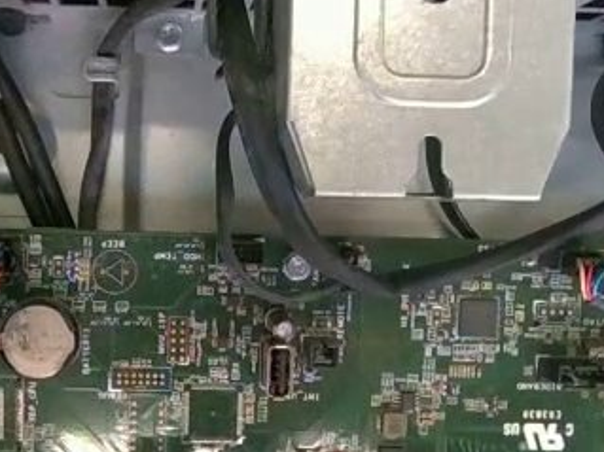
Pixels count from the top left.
**Question:** Is it the surface at <93, 398> or the surface at <402, 70> that's closer to the camera? Reply in plain English.
**Answer:** I'd say the surface at <402, 70>.

**Question:** Say the depth of the surface at <135, 14>. (Unit: cm) Reply in plain English.
**Answer:** Around 20.1 cm.

**Question:** Let me know the depth of the surface at <402, 403>. (Unit: cm) Reply in plain English.
**Answer:** The camera is 21.9 cm from the surface at <402, 403>.

